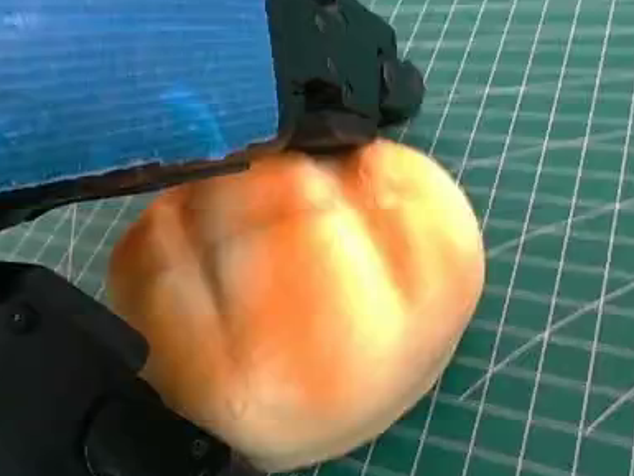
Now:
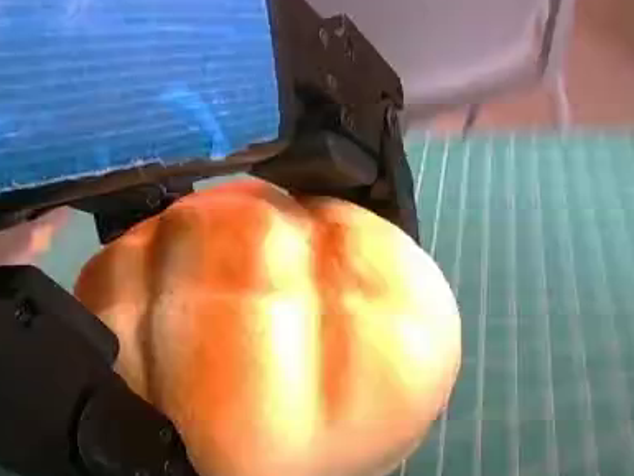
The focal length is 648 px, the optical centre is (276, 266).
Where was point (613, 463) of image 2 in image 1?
out of view
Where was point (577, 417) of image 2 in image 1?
out of view
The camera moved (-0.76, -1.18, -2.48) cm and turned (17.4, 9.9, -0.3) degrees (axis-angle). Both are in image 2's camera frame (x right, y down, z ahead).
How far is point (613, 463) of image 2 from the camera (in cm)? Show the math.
Match in image 1: out of view, so can't triangulate
Depth by eye ≈ 16.7 cm
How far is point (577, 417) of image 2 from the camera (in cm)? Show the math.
Match in image 1: out of view, so can't triangulate
Depth by eye ≈ 18.1 cm
